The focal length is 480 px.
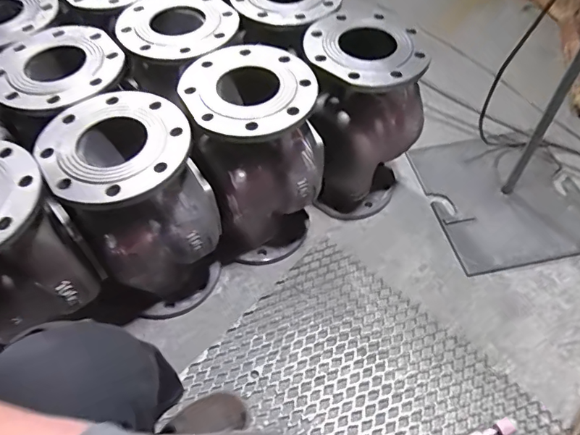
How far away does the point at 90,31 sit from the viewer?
2.701 feet

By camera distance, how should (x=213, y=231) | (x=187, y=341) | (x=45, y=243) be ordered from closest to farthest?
1. (x=45, y=243)
2. (x=213, y=231)
3. (x=187, y=341)

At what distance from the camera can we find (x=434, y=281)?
962 millimetres

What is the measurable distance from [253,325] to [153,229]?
0.908ft

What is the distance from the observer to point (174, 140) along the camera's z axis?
68.6 cm

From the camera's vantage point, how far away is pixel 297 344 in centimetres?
88.3

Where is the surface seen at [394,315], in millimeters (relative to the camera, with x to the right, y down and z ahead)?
(198, 186, 921)

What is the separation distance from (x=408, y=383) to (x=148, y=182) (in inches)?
21.69

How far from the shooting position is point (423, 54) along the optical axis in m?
0.79

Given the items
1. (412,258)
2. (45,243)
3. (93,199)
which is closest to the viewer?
(93,199)

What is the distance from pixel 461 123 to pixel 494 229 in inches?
13.51

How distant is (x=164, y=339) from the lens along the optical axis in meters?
0.89

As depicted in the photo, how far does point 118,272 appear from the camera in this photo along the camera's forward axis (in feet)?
2.52

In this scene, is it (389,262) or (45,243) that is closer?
(45,243)

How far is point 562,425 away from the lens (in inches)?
31.85

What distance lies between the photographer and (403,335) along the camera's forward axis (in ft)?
2.94

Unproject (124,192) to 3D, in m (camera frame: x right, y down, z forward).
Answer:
(-0.218, -0.032, 0.634)

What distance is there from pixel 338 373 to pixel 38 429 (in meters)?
0.62

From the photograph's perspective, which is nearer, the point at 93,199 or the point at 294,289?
the point at 93,199

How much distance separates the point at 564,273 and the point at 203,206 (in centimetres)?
72.9

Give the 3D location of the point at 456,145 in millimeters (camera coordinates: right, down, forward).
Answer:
(400, -174, 1160)

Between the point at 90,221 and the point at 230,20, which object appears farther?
the point at 230,20

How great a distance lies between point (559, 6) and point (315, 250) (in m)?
1.10
